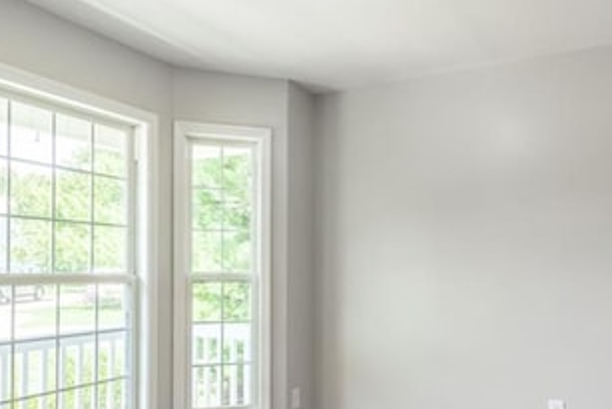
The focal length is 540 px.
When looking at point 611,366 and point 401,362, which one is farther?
point 401,362

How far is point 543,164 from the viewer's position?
3194 millimetres

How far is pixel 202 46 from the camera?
3.33m

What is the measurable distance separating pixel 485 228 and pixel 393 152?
85 centimetres

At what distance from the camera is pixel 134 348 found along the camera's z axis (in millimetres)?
3284

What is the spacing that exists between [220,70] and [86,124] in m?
0.92

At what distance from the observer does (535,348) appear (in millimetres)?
3099

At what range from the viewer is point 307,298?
3.91m

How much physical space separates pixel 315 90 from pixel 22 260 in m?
2.19

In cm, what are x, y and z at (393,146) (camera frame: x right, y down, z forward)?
(62, -39, 379)

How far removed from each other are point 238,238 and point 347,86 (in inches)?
51.9

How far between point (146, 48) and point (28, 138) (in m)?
0.85

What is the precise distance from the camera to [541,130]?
3.23 m

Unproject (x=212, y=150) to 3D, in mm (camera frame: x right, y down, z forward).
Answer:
(-587, -331, 3726)

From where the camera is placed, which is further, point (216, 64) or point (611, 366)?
point (216, 64)

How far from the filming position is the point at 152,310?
3.32m

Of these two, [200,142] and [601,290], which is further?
[200,142]

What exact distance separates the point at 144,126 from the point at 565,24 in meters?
2.43

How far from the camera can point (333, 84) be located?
3.92 metres

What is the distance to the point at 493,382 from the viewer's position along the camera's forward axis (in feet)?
10.6

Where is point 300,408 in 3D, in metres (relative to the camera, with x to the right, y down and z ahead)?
(-0.03, 1.43, 3.72)
